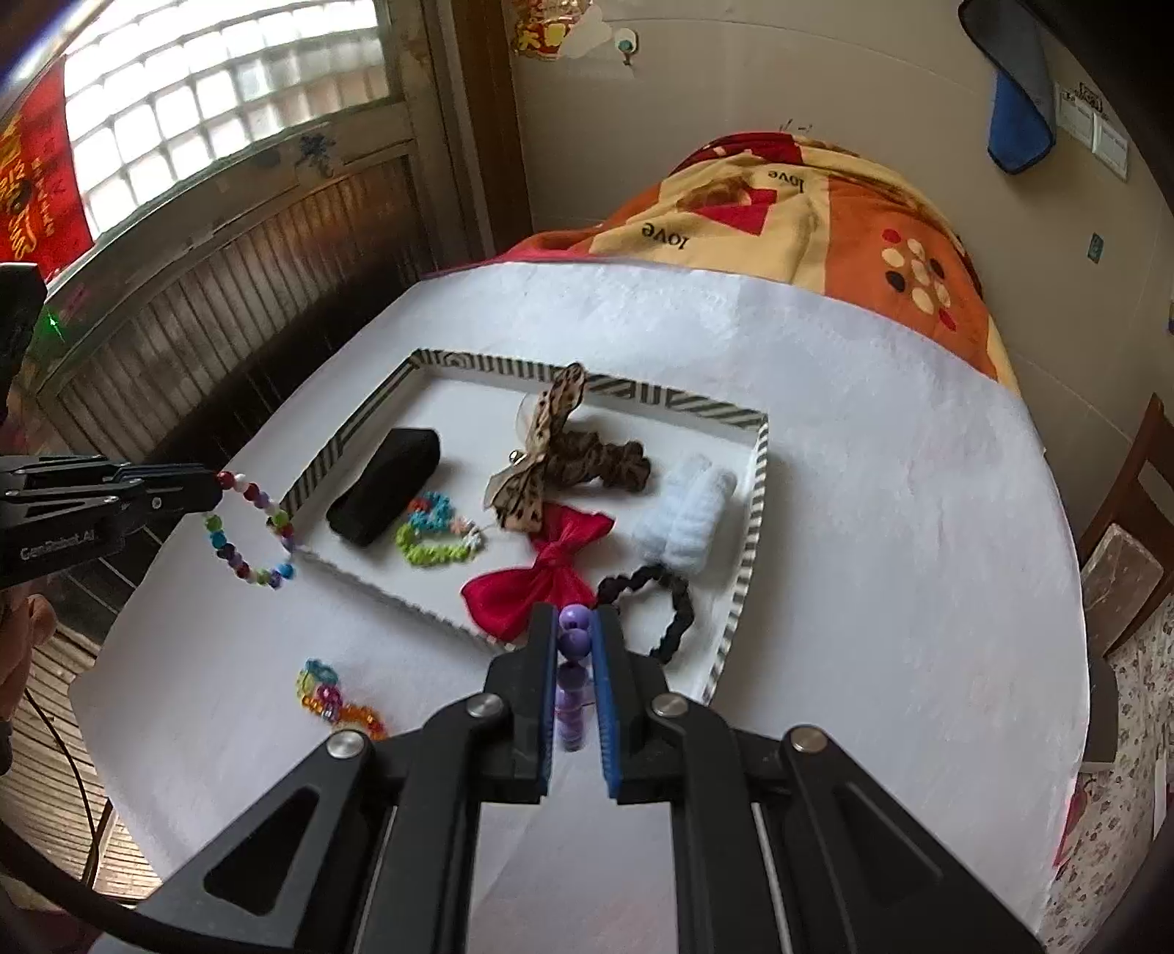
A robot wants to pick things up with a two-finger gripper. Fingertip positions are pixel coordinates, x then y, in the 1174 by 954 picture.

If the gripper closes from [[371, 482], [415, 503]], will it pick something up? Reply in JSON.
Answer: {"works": true}

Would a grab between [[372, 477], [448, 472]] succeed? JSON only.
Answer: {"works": true}

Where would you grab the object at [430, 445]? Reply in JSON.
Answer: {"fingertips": [[345, 483], [434, 498]]}

